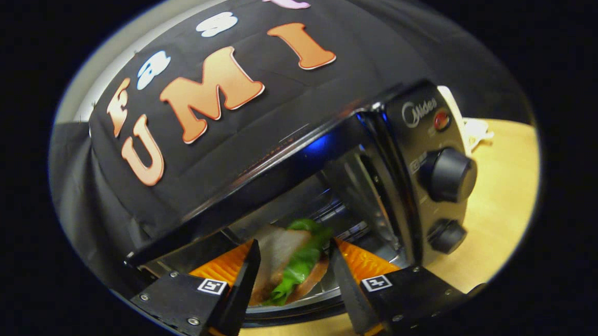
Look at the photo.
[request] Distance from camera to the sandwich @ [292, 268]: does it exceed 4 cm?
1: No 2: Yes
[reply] 2
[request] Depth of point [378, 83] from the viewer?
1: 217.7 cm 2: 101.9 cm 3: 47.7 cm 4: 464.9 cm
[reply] 3
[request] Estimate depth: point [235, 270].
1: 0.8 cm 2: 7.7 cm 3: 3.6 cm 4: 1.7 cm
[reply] 2
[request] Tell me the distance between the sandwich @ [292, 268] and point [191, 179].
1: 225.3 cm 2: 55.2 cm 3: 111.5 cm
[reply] 2
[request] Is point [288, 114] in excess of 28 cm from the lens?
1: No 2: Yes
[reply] 2
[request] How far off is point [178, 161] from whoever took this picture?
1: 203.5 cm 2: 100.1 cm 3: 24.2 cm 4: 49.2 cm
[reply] 4
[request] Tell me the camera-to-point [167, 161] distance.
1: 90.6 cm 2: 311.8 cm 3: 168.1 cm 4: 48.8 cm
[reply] 4
